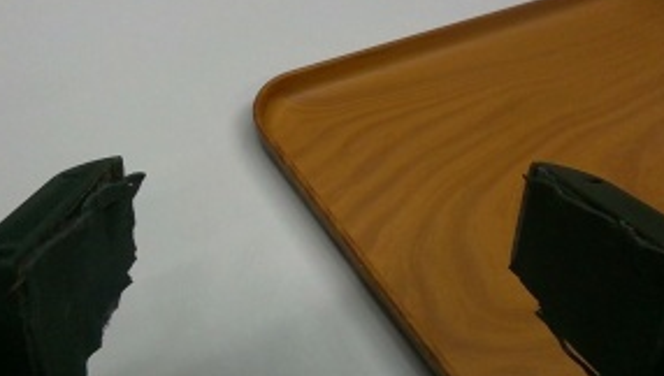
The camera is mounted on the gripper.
Operator: At what distance from the camera does the spot at column 342, row 52 appear? A rough figure will do. Reply in plain English.
Robot: Roughly 0.30 m.
Operator: So which is further, the spot at column 388, row 154 or the spot at column 244, row 284? Reply in plain English.
Robot: The spot at column 388, row 154 sits farther back.
Operator: Depth reading at the spot at column 528, row 117? A rough figure will do. Reply in plain English.
Robot: The depth is 0.27 m.
